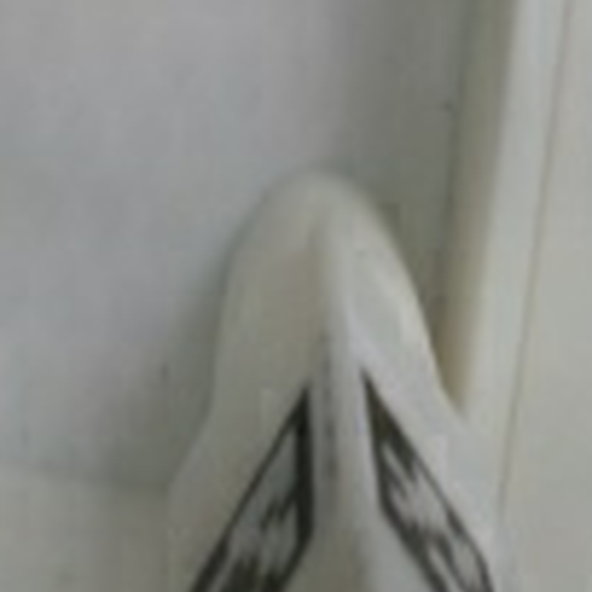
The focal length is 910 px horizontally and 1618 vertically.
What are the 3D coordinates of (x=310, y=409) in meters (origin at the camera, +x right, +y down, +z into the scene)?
(0.001, 0.006, 0.085)

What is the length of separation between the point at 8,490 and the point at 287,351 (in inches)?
2.75

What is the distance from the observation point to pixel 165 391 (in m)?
0.152

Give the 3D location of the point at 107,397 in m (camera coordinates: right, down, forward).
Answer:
(-0.030, 0.009, 0.152)

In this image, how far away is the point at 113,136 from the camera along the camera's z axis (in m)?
0.144

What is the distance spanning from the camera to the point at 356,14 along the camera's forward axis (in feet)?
0.464

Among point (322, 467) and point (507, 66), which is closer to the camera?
point (322, 467)

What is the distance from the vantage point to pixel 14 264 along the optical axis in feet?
0.483

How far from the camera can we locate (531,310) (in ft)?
0.409

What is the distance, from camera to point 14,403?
151mm

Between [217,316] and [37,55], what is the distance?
0.036 m

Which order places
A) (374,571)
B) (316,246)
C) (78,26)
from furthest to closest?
(78,26) → (316,246) → (374,571)

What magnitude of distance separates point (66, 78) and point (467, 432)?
0.222 ft

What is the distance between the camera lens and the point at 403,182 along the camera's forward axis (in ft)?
0.481

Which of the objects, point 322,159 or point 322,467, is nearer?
point 322,467

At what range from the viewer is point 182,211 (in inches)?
5.77

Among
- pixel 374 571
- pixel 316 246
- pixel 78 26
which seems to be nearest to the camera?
pixel 374 571

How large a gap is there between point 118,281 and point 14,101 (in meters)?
0.022

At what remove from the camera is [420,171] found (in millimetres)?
146

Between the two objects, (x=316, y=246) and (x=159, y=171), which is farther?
(x=159, y=171)

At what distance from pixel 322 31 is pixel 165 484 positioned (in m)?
0.050

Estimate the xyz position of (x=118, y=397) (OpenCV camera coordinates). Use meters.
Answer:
(-0.029, 0.009, 0.152)
